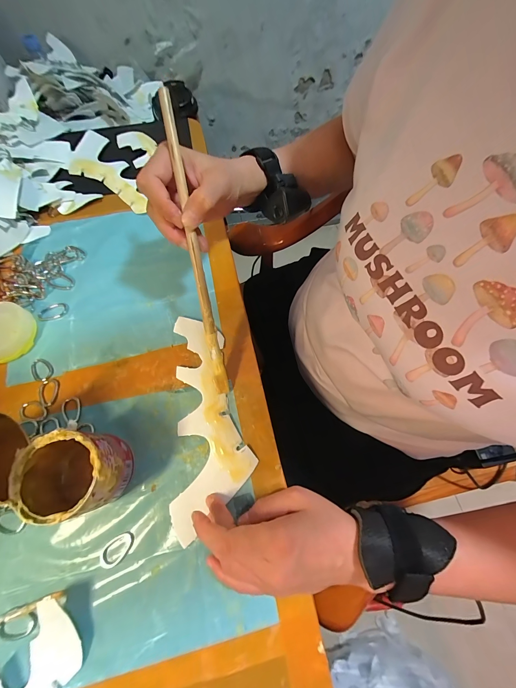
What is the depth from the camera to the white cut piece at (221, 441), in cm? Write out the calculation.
Opposite edges: (191, 318), (185, 548)
True span across the view ≈ 24.6 cm
Apparent span = sqrt((191 - 185)^2 + (548 - 318)^2) = 230 px
Focal length ≈ 270 px
Depth = focal length * true span / apparent span = 270 * 24.6 / 230 = 28.9 cm
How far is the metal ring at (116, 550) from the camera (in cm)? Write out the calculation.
Opposite edges: (100, 565), (134, 535)
True span across the view ≈ 4.1 cm
Apparent span = sqrt((134 - 100)^2 + (565 - 535)^2) = 45 px
Depth = focal length * true span / apparent span = 270 * 4.1 / 45 = 24.6 cm
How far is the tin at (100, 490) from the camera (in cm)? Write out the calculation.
Opposite edges: (9, 476), (132, 476)
True span across the view ≈ 10.6 cm
Apparent span = 132 - 9 = 123 px
Depth = focal length * true span / apparent span = 270 * 10.6 / 123 = 23.3 cm
